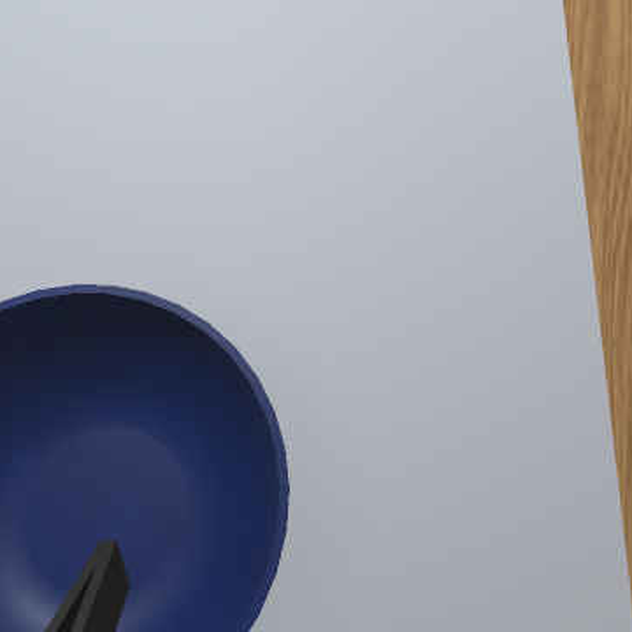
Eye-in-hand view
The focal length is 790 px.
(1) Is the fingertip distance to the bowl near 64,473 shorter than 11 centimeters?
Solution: no
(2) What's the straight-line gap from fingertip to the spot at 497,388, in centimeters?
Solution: 14.2 centimeters
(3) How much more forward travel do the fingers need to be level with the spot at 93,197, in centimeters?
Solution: 19.1 centimeters
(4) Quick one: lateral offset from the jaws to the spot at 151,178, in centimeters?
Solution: left: 9.6 centimeters
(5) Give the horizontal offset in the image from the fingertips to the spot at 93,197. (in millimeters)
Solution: left: 119 millimeters
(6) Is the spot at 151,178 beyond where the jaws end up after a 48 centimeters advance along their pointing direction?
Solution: no
